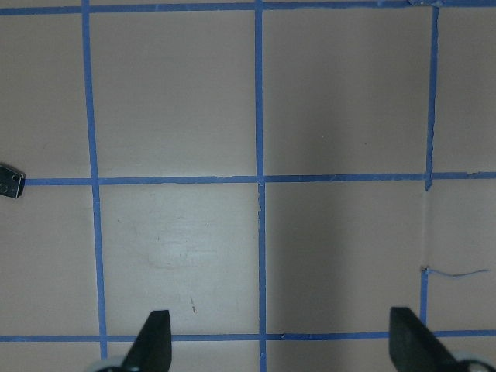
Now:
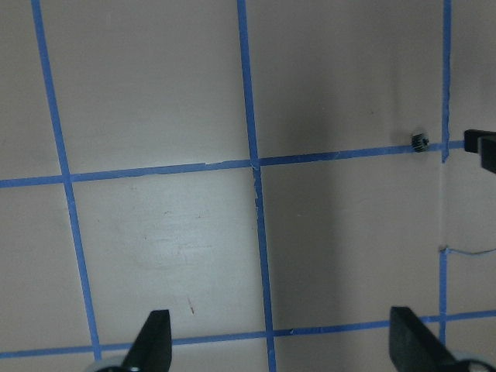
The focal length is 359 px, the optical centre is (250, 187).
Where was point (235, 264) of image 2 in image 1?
[236, 269]
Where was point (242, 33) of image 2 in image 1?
[258, 69]
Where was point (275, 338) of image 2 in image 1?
[267, 341]
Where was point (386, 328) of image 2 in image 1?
[371, 339]
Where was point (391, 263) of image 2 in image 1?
[377, 278]
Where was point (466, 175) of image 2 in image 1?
[446, 204]
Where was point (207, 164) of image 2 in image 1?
[218, 177]
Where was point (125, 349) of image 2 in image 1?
[129, 345]
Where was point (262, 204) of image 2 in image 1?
[264, 216]
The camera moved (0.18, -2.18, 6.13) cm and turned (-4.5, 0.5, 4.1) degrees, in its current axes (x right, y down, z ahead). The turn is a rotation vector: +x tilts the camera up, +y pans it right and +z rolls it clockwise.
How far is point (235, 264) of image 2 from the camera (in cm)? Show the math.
Match in image 1: (236, 269)
Lens distortion: small
With the camera's turn undone = (236, 269) rotated by (4.5, -0.5, -4.1) degrees = (238, 241)
Shift in y = 241 - 264 = -23 px
Pixels from centre = 241 - 187 = 54 px
Depth = (focal length * move down - pixels from centre * move ahead) / shift = (359 * (-2.18) - 54 * 6.13) / (-23) = (-782.62 - 331.02) / (-23) = -1113.64 / (-23) = 48.4 cm
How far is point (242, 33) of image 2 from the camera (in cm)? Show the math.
Match in image 1: (258, 69)
Lens distortion: small
With the camera's turn undone = (258, 69) rotated by (4.5, -0.5, -4.1) degrees = (245, 37)
Shift in y = 37 - 33 = 4 px, too small to triangulate
Estimated depth ~ 42.9 cm
